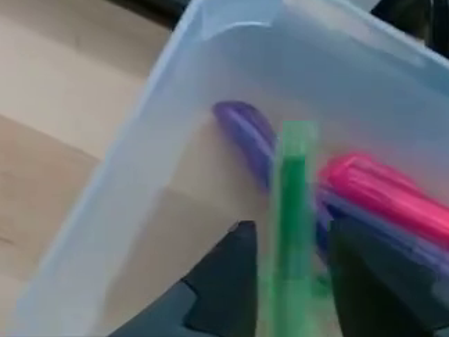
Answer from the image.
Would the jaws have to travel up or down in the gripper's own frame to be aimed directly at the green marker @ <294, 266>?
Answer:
Down.
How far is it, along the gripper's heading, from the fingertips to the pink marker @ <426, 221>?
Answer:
Approximately 3.9 cm.
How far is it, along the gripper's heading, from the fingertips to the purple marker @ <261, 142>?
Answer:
Approximately 5.0 cm.
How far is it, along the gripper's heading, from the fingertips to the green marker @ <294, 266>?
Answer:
Approximately 2.7 cm.
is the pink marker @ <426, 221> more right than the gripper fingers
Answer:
yes
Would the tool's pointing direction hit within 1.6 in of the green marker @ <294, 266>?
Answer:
yes
